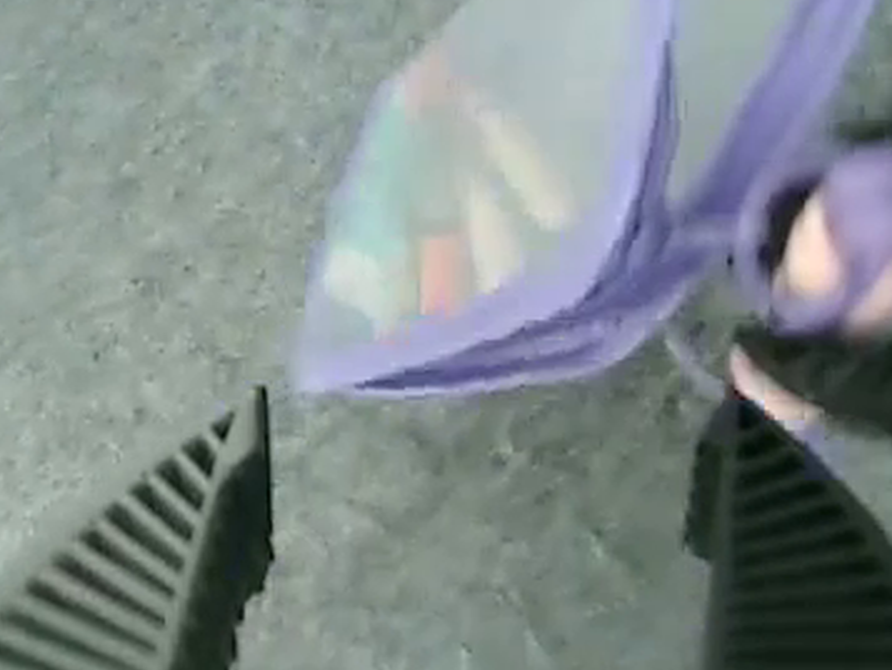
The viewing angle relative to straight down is 25 degrees.
